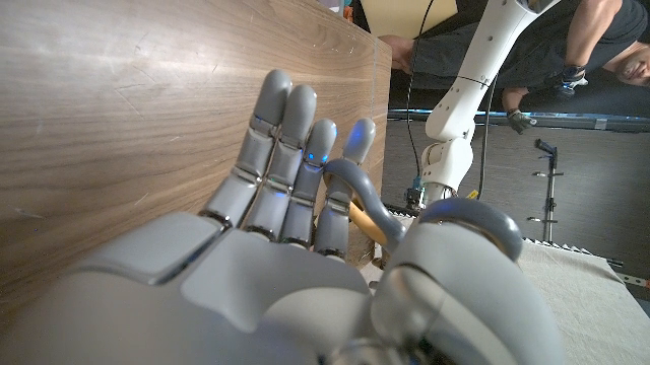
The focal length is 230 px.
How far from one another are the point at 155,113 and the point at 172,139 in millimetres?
24

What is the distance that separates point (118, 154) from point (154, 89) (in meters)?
0.059

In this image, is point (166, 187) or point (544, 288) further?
point (544, 288)

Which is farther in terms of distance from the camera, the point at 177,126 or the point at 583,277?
the point at 583,277

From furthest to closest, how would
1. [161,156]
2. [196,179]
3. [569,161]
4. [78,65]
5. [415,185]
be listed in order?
[569,161], [415,185], [196,179], [161,156], [78,65]

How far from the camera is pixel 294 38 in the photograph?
0.352 metres

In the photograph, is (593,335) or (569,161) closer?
(593,335)

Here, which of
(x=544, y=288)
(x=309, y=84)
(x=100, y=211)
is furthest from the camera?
(x=544, y=288)

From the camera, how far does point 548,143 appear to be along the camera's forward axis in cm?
172.3

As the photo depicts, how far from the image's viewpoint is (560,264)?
0.874 meters

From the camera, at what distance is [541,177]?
5.585 feet

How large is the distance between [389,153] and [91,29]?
218.4 cm

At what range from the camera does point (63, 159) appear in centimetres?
15.5

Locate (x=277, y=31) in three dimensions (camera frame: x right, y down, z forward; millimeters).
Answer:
(-73, -206, 319)

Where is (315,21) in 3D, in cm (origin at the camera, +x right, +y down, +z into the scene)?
(-2.5, -27.4, 39.7)

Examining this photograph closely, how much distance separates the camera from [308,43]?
15.21 inches

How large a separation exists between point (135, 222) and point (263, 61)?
9.02 inches

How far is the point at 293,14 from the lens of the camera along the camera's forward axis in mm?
342

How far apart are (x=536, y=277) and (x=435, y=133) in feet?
2.447

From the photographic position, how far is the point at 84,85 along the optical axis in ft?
0.521

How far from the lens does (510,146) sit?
182.1cm

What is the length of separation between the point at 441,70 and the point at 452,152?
118.7cm

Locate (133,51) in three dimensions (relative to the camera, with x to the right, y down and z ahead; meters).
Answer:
(-0.156, -0.102, 0.180)
